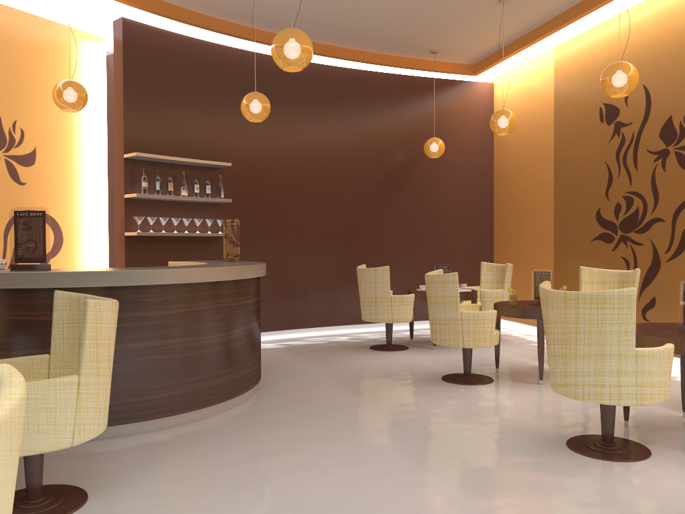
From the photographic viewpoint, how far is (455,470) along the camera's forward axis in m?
3.31

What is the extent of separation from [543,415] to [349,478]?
1841mm

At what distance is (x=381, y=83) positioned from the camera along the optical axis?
8.73 meters

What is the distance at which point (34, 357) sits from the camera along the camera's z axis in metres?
3.14

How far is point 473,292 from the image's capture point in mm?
7230

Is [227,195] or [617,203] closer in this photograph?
[617,203]

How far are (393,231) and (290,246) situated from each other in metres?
1.65

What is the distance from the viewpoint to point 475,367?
606cm

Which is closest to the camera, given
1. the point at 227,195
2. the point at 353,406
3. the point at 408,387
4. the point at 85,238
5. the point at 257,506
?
the point at 257,506

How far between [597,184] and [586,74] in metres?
1.38

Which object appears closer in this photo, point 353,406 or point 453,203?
point 353,406

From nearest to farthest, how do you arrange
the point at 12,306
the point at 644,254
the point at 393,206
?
1. the point at 12,306
2. the point at 644,254
3. the point at 393,206

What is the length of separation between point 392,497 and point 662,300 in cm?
455

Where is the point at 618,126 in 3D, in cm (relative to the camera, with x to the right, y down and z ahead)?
(316, -150, 678)

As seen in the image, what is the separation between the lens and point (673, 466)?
11.0 ft

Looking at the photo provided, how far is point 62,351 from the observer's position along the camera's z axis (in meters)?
3.18

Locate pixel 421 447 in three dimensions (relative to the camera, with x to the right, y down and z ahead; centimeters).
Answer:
(49, 118, 368)

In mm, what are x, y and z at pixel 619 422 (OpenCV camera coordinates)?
(1950, 1164, 4172)

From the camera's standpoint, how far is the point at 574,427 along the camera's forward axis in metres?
4.07

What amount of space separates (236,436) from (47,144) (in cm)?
450

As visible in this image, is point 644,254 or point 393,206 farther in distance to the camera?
point 393,206

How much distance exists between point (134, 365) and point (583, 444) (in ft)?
9.55

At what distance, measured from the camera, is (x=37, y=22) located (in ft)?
21.5
